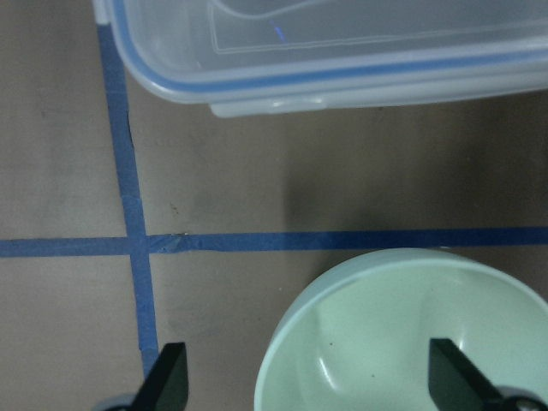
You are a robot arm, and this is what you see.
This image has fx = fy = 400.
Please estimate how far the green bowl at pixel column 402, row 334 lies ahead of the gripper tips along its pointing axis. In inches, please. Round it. Around 2 inches.
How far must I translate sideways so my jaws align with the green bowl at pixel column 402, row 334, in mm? Right by 57 millimetres.
